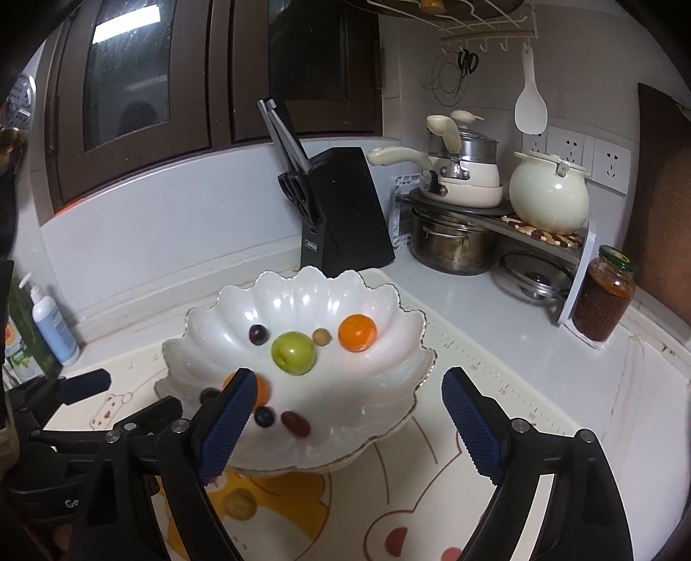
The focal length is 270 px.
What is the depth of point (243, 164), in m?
0.39
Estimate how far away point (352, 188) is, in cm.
39.9
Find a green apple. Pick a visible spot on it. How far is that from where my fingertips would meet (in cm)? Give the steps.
Where the fingertips would meet: at (351, 370), depth: about 12.9 cm
Green apple: at (293, 351), depth: about 27.0 cm
Ahead = object depth - fingertip depth = 27.0 - 12.9 = 14.1 cm
Right of the fingertips: about -5.9 cm
Down from the fingertips: about 2.1 cm
Straight-line distance = sqrt(ahead^2 + right^2 + down^2) = sqrt(14.1^2 + (-5.9)^2 + 2.1^2) = 15.4 cm
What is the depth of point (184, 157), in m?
0.38
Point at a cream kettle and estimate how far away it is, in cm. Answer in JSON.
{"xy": [548, 191], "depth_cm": 31.0}
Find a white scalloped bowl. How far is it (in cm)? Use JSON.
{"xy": [353, 398], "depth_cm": 26.4}
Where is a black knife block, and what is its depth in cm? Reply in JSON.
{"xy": [349, 234], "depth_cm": 43.7}
